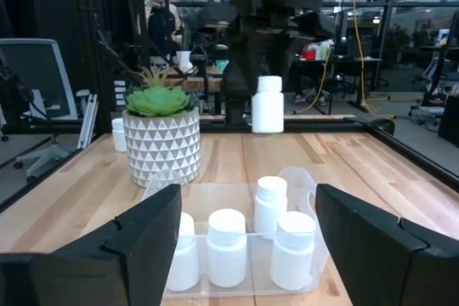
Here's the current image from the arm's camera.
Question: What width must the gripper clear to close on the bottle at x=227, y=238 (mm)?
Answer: 35

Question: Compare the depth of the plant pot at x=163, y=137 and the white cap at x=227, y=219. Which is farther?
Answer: plant pot

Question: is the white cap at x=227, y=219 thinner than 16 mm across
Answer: no

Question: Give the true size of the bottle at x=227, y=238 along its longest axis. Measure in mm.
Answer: 76

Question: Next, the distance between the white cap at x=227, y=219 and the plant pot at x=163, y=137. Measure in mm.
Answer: 219

